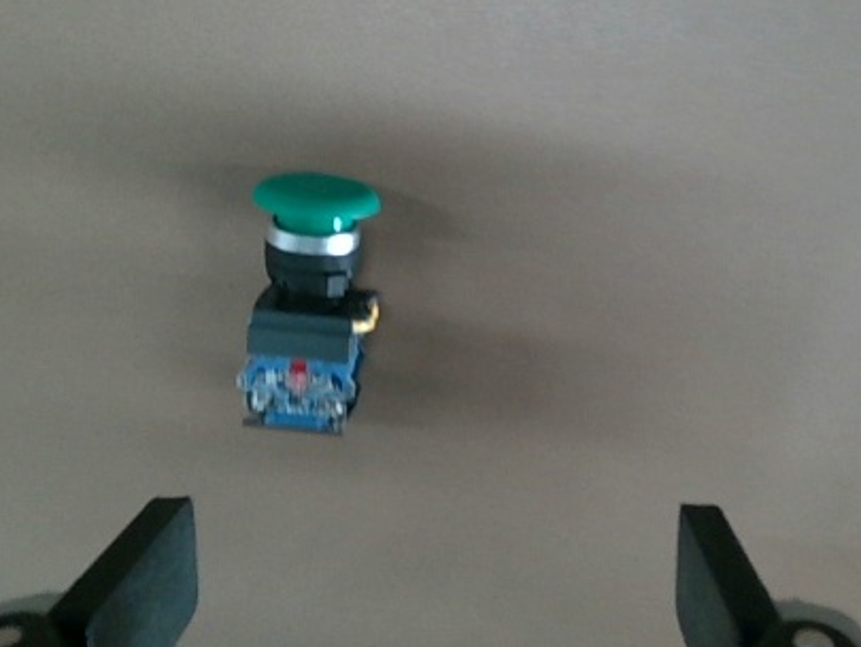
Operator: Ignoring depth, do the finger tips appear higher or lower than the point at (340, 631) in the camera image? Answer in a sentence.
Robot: In the camera image, the finger tips appear higher than the point at (340, 631).
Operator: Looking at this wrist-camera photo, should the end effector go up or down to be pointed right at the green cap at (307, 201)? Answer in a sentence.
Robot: To point straight at the green cap at (307, 201), the robot's hand shifts in its camera picture up.
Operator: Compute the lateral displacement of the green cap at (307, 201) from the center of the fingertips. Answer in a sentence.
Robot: Compared with the fingertips, the green cap at (307, 201) sits off to the side by 46 mm left.
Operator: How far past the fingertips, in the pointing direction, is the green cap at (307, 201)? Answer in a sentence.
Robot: Moving straight along its axis, the tool tip reaches the level of the green cap at (307, 201) after 93 mm.
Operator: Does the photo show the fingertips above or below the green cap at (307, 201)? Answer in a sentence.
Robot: The fingertips appear below the green cap at (307, 201) in the photo.
